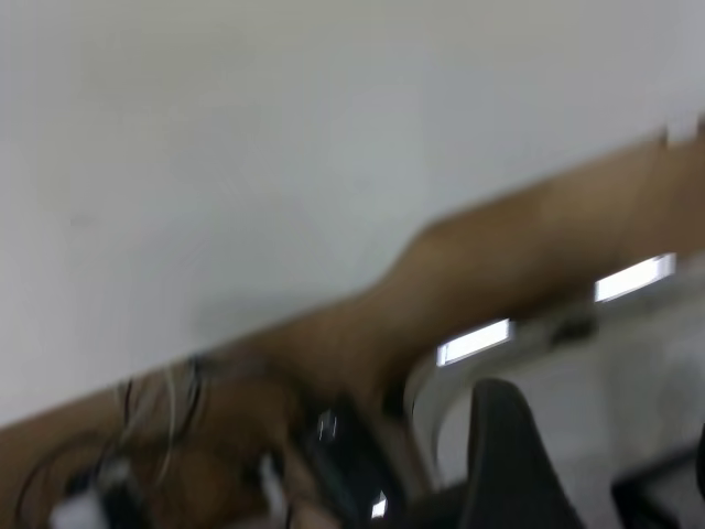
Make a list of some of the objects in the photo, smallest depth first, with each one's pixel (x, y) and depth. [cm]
black cable: [84, 439], 43.6 cm
white cable: [171, 387], 43.7 cm
black cable: [196, 384], 43.8 cm
black cable: [278, 370], 44.1 cm
white cable: [271, 484], 44.4 cm

